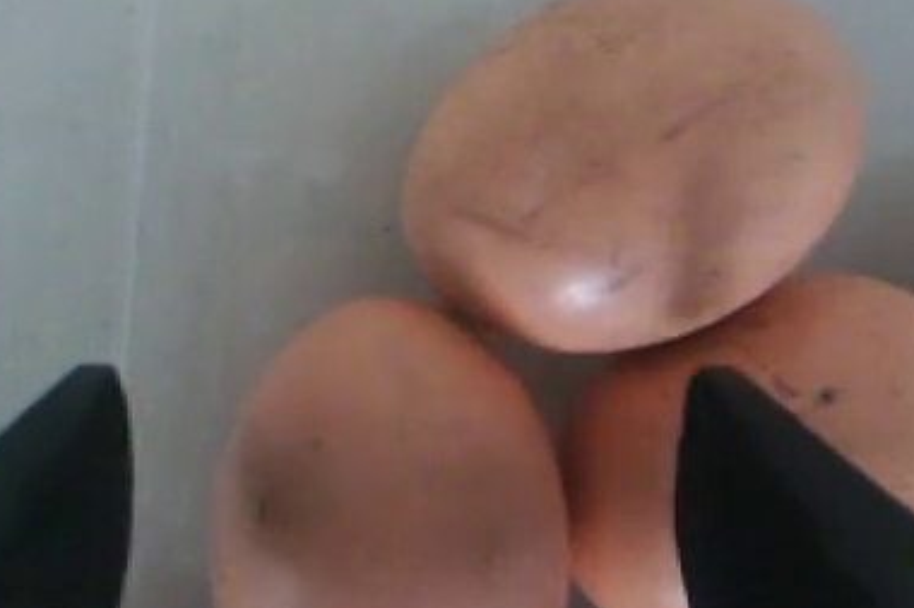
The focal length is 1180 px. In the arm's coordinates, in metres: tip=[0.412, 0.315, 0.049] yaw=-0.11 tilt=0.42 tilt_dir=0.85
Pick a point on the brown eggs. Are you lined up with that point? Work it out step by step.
Brown eggs: pixel (393, 532)
Going straight down, the gripper lands at: (407, 434)
Error right in the image ≈ -0.003 m
Error up in the image ≈ -0.008 m
Image right, in the arm's axes = (cos(yaw), sin(yaw)) = (cos(-0.11), sin(-0.11)) = (0.994, -0.110)
Image up, in the arm's axes = (-sin(yaw), cos(yaw)) = (0.110, 0.994)
Move = error right · image right + error up · image up = -0.003 · (0.994, -0.110) + (-0.008) · (0.110, 0.994) = (-0.004, -0.008) m
Goal = tip + move = (0.412, 0.315) + (-0.004, -0.008) = (0.408, 0.307) m
Length of the move = √((-0.004)² + (-0.008)²) = 0.009 m
Lined up (within 0.02 m)? 0.009 < 0.02, so yes
